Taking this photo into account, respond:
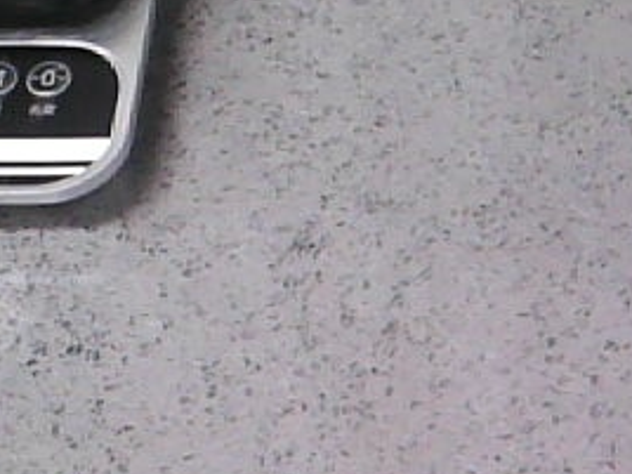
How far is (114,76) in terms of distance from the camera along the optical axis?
1.086ft

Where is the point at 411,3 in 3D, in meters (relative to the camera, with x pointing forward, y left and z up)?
(0.366, -0.030, 0.073)

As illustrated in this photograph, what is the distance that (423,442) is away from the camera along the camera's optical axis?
0.282 metres

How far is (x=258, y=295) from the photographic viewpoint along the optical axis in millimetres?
311

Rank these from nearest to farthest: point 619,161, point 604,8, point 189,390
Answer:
point 189,390, point 619,161, point 604,8

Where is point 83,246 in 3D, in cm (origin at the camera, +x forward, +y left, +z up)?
(32.7, 6.2, -0.3)

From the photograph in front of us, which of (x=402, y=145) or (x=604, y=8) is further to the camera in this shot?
(x=604, y=8)

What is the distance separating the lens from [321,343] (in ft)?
0.987

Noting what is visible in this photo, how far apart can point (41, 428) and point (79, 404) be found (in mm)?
10

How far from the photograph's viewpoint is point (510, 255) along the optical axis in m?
0.309

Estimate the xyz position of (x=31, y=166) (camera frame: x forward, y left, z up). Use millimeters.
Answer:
(317, 73, 18)

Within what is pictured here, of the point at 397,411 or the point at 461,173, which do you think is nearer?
the point at 397,411

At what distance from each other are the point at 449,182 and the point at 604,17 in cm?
7.9

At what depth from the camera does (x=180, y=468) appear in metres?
0.286

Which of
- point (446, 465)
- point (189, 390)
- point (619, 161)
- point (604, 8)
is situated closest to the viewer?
point (446, 465)

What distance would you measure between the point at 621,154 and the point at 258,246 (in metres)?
0.106

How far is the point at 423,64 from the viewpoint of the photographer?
0.351m

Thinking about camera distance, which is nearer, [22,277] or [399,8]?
[22,277]

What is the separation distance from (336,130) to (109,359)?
92mm

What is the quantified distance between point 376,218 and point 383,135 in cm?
2.9

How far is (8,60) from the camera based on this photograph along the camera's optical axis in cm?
33.8

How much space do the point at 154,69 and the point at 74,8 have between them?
1.24 inches

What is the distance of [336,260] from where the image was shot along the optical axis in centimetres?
31.5
